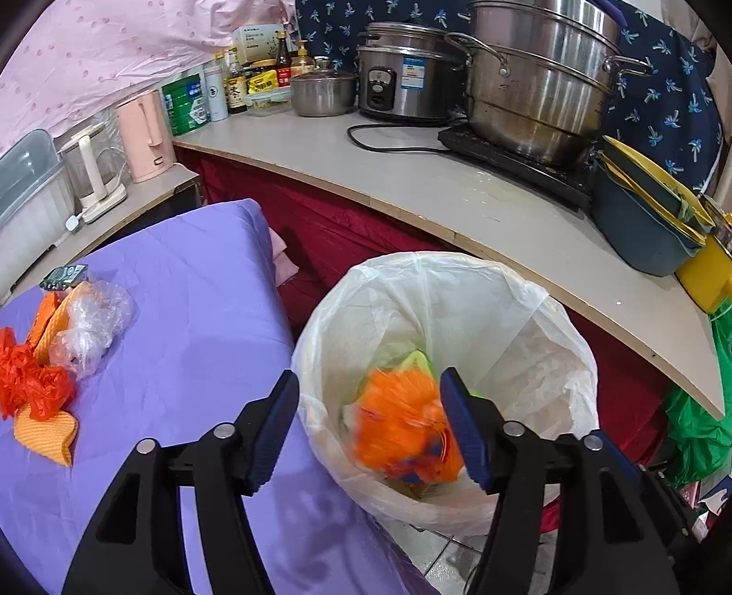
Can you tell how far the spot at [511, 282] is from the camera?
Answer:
Roughly 10.7in.
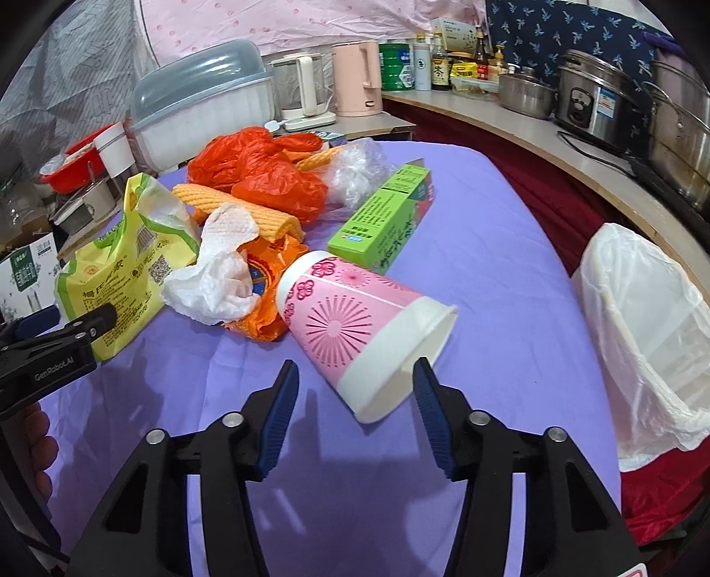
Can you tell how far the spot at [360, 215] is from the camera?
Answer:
Roughly 7.8in.
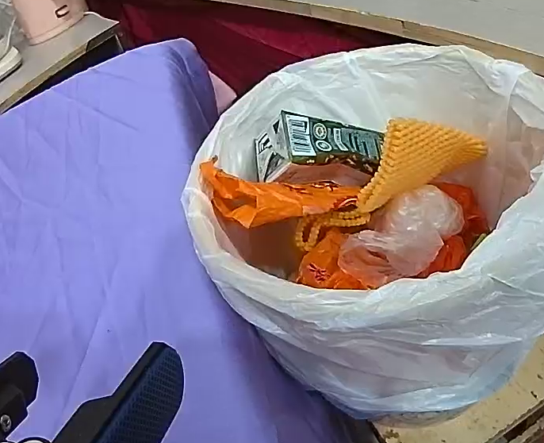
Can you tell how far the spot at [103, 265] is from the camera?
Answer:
Roughly 13.1in.
